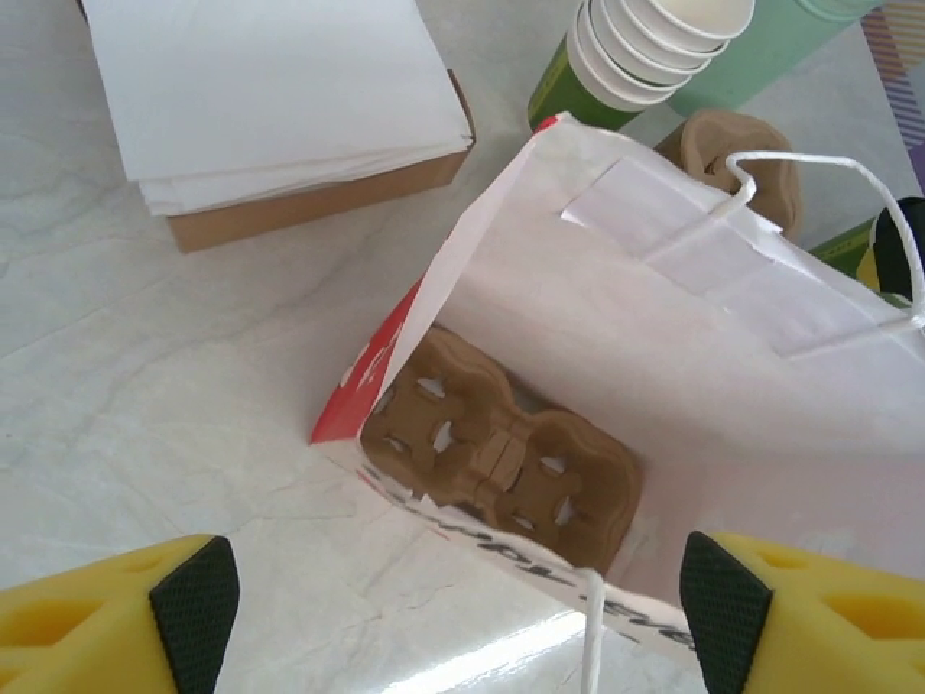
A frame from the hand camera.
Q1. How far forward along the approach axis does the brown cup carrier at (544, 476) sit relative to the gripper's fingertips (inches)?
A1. About 10.3in along the axis.

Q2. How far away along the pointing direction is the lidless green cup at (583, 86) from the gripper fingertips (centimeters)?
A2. 35.3cm.

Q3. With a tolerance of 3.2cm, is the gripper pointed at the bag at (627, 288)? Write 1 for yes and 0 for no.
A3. 0

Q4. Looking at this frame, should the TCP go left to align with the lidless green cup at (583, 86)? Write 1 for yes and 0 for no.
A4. 0

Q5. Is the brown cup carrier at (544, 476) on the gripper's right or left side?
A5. Hmm, right.

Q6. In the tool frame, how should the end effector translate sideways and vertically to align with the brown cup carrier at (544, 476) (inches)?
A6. It's 2.6in to the right and 7.6in down.

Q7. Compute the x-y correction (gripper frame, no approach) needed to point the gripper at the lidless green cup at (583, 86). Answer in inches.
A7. Move 3.4in to the right and 2.5in up.

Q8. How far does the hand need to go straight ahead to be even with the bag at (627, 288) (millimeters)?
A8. 163mm along the approach axis.

